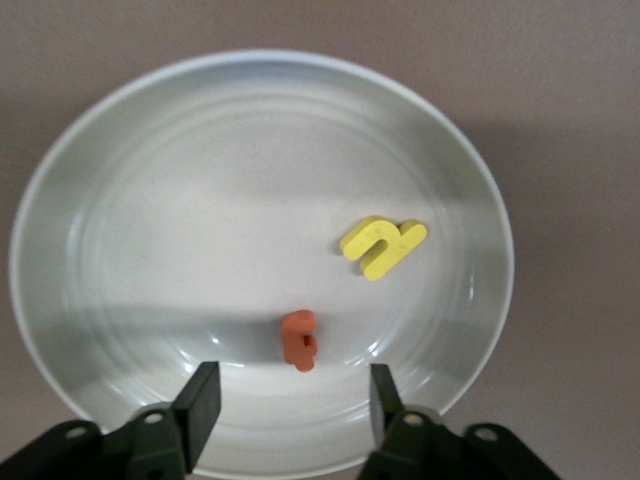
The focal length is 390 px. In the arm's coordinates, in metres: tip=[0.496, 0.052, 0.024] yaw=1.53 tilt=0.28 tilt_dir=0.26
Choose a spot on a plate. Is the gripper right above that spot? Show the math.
Plate: pixel (185, 217)
Going straight down, the gripper lands at: (295, 352)
Offset right in the picture ≈ -0.043 m
Offset up in the picture ≈ 0.066 m
Picture right, in the arm's axes = (cos(yaw), sin(yaw)) = (cos(1.53), sin(1.53)) = (0.041, 0.999)
Picture up, in the arm's axes = (-sin(yaw), cos(yaw)) = (-0.999, 0.041)
Move = offset right * picture right + offset up * picture up = -0.043 * (0.041, 0.999) + 0.066 * (-0.999, 0.041) = (-0.068, -0.040) m
New position = tip + move = (0.496, 0.052) + (-0.068, -0.040) = (0.428, 0.012) m
Length of the move = sqrt((-0.068)^2 + (-0.040)^2) = 0.079 m
Lined up (within 0.02 m)? 0.079 >= 0.02, so no
